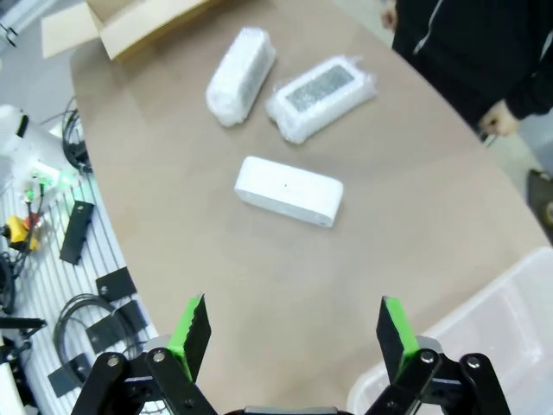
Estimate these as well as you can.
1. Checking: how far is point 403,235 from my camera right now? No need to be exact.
~42 cm
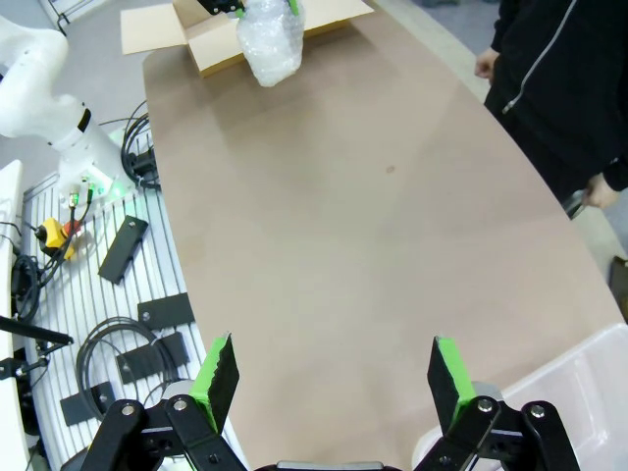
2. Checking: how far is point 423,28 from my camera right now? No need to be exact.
~196 cm
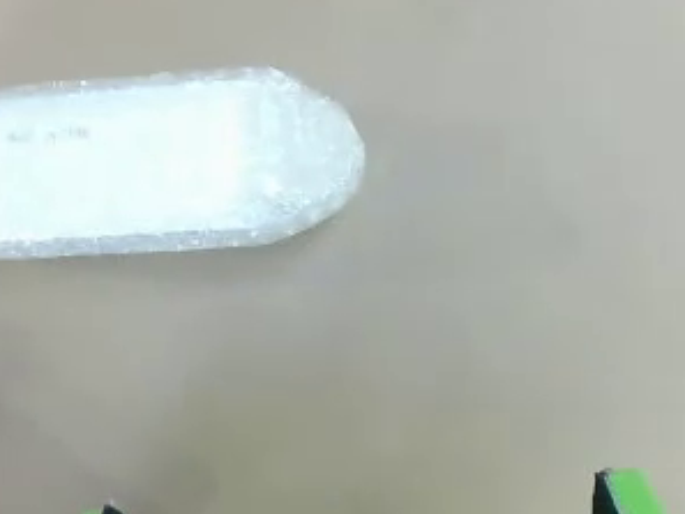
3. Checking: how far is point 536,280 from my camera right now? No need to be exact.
~33 cm
